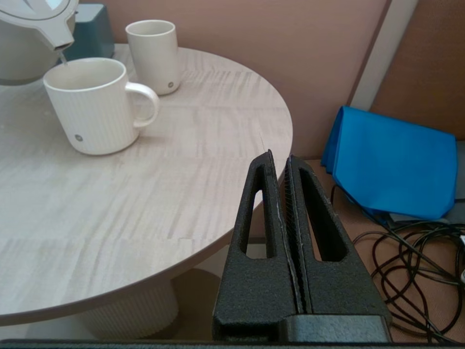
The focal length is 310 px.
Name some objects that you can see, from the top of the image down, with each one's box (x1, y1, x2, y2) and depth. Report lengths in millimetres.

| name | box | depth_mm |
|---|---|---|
| teal box | [64, 3, 114, 61] | 544 |
| white ribbed mug | [43, 58, 160, 155] | 358 |
| blue pouch | [321, 106, 457, 220] | 724 |

